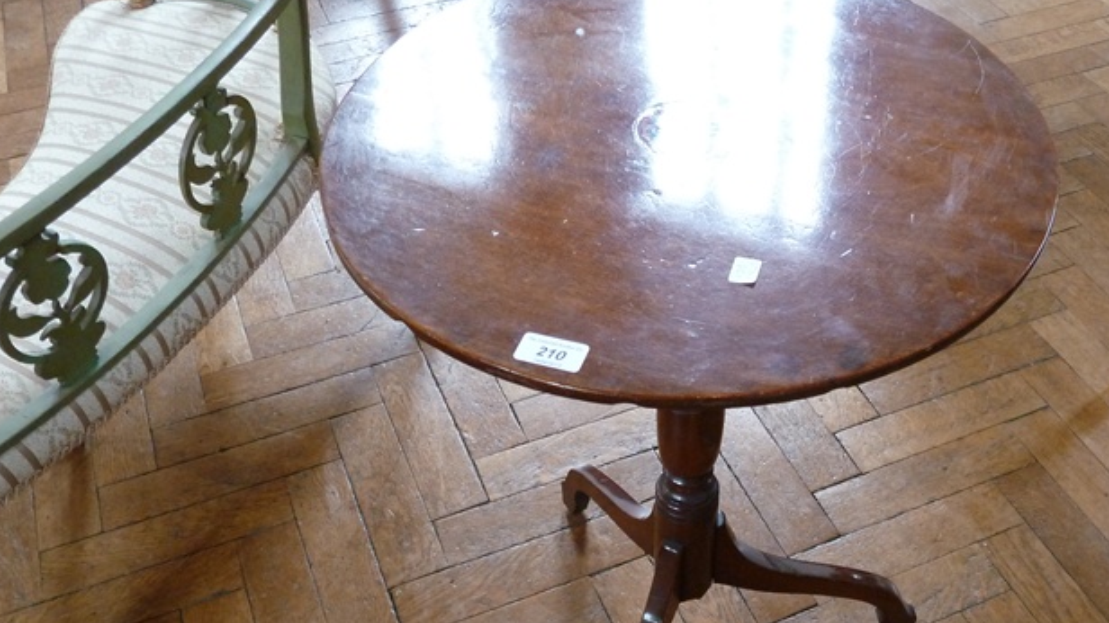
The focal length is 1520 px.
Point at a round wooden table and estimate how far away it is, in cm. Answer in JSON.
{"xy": [659, 200], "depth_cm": 108.3}
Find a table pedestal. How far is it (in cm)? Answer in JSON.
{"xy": [692, 575], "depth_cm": 130.0}
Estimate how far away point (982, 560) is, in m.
1.464
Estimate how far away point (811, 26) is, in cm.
124.6
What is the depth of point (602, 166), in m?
1.108
